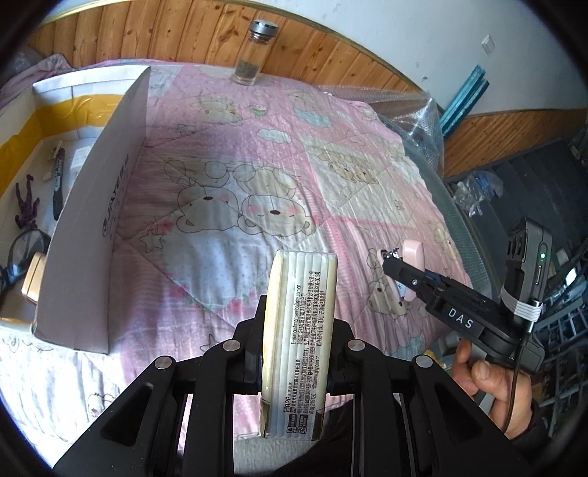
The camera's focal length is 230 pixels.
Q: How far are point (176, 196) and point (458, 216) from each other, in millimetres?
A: About 850 mm, straight-line.
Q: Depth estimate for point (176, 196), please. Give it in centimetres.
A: Roughly 24.7 cm from the viewpoint.
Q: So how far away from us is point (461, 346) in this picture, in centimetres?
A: 14.2 cm.
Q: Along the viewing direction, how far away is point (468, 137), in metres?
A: Depth: 1.009 m.
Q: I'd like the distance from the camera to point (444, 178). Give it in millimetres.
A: It's 1405 mm away.
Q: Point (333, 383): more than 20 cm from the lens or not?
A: no
